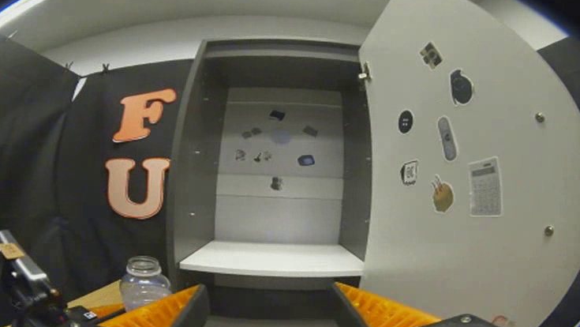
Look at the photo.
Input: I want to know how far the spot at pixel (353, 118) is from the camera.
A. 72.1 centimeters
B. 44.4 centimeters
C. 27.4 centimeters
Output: A
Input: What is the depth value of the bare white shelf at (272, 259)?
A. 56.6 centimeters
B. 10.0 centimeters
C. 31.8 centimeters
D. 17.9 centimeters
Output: A
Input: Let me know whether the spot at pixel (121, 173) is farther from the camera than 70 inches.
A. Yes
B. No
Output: B
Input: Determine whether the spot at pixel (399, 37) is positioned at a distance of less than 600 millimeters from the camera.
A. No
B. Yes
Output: B
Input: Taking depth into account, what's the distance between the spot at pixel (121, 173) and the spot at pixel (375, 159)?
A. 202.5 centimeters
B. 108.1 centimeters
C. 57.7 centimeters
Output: B
